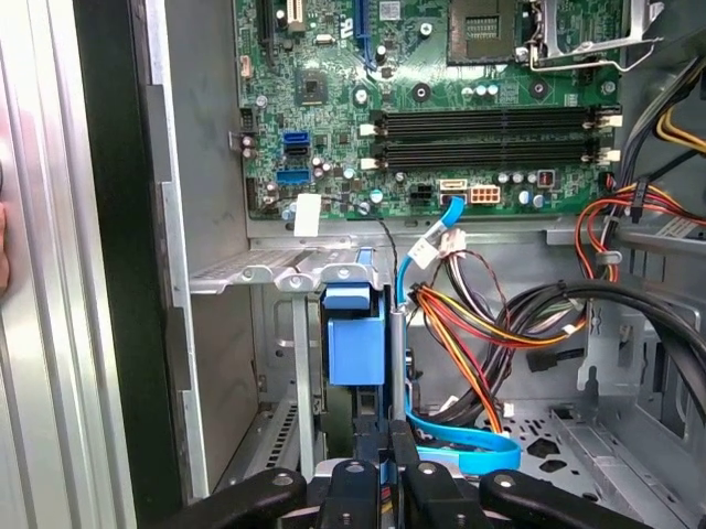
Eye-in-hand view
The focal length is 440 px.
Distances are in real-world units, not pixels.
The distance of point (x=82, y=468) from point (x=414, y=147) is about 0.371 m.
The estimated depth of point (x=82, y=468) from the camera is 0.361 m.
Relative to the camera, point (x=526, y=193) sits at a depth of 0.281 m.
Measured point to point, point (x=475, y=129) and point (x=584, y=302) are 0.128 m apart.
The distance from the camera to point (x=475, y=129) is 0.279 m.
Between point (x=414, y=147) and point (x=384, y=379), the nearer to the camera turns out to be point (x=384, y=379).
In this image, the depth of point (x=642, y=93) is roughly 0.284 m.
